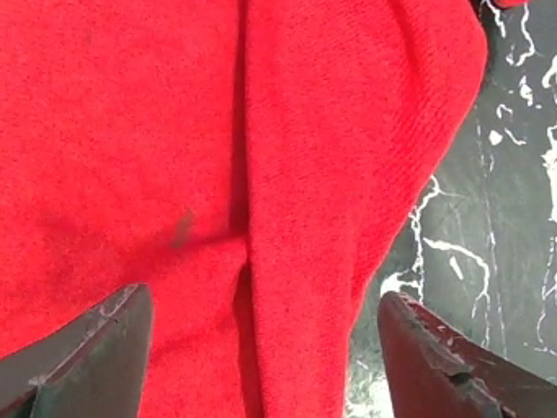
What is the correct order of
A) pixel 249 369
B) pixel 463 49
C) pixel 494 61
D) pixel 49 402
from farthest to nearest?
pixel 494 61, pixel 463 49, pixel 249 369, pixel 49 402

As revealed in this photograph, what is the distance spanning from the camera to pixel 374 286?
274 millimetres

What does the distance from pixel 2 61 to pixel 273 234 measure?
0.114 meters

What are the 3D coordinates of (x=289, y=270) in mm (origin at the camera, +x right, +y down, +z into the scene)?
(4, 23, 240)

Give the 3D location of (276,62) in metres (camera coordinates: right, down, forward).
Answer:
(-0.001, -0.058, 0.255)

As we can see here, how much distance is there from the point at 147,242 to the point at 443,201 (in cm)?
13.5

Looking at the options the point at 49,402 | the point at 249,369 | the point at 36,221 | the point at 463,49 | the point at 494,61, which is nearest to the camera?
the point at 49,402

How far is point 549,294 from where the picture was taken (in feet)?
1.014

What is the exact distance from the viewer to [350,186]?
10.21 inches

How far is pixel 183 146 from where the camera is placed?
243 millimetres

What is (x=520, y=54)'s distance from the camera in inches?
12.13

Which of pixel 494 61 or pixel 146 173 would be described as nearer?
pixel 146 173

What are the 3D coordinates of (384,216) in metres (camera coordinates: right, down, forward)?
(0.043, 0.003, 0.262)

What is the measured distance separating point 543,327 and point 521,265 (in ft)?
0.108

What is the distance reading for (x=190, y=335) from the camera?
9.34 inches

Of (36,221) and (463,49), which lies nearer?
(36,221)

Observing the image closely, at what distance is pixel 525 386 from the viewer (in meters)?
0.090

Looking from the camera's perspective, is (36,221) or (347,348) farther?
(347,348)

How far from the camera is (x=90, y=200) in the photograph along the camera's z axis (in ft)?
0.754

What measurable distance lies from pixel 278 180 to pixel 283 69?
0.148 ft

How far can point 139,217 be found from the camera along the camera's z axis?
236 mm

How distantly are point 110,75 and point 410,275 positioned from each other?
0.150 m

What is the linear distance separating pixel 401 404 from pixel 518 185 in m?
0.202
